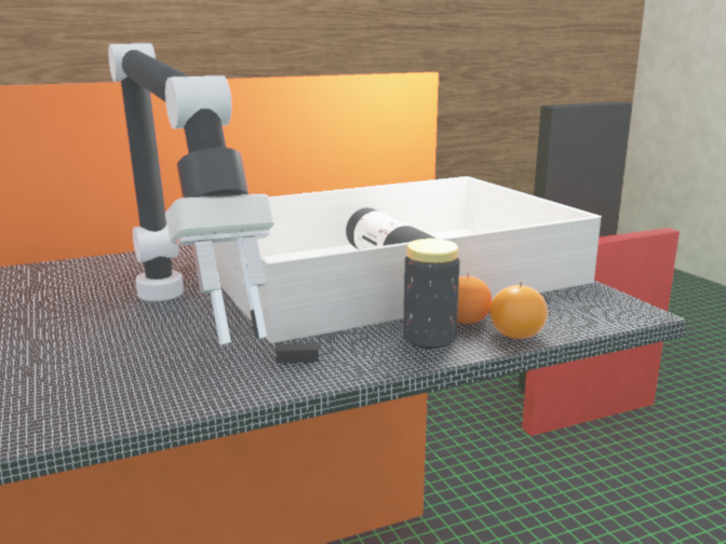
Can you estimate how far the block at <297, 353> is from the jar at <431, 293>?

About 19.8 centimeters

Can you estimate how far pixel <442, 294> is from pixel <494, 200>?

About 56.8 centimeters

Can you estimate how far pixel <124, 280> is from pixel <249, 294>?

About 56.3 centimeters

